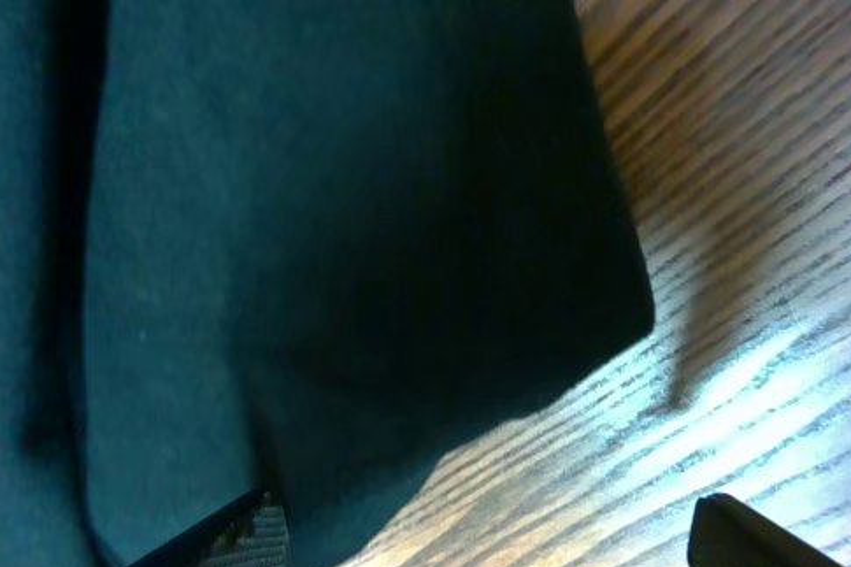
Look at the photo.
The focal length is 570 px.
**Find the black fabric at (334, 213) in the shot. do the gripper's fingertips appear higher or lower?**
lower

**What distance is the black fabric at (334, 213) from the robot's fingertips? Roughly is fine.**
6 centimeters

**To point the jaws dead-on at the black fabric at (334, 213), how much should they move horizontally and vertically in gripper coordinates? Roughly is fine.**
left: 3 centimeters and up: 5 centimeters

